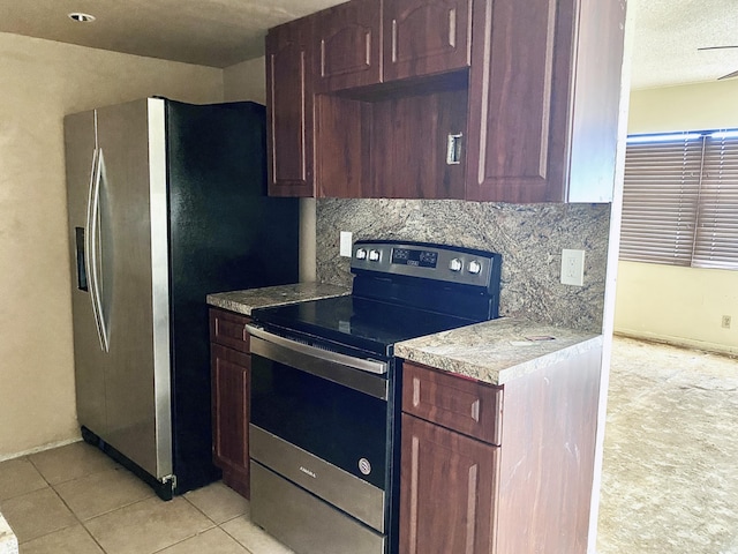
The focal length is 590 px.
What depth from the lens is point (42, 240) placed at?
10.1 feet

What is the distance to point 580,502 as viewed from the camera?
2074mm

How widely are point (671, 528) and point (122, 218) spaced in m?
2.75

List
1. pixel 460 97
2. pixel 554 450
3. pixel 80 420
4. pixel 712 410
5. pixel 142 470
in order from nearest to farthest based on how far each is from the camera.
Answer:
pixel 554 450, pixel 460 97, pixel 142 470, pixel 80 420, pixel 712 410

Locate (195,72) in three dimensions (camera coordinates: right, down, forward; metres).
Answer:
(-1.02, -1.20, 3.48)

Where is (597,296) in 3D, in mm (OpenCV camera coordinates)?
(793, 66, 2051)

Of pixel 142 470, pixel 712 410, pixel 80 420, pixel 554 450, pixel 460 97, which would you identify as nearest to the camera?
pixel 554 450

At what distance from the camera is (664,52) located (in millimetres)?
4078

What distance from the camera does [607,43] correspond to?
183 cm

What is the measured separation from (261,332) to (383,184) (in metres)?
0.88

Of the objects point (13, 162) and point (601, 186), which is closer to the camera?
point (601, 186)

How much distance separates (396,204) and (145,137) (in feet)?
3.61

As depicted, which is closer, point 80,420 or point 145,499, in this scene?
point 145,499

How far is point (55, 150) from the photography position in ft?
10.0

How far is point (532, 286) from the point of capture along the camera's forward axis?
222 centimetres

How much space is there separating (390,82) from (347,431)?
128cm

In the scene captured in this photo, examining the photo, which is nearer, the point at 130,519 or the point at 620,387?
the point at 130,519

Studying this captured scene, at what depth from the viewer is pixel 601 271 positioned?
2.04 metres

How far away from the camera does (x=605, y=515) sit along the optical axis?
8.61 ft

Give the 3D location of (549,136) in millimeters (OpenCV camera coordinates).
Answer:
(540, -419, 1772)

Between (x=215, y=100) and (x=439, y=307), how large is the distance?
6.75 ft

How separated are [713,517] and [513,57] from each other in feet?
7.21

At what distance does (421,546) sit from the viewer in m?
1.85
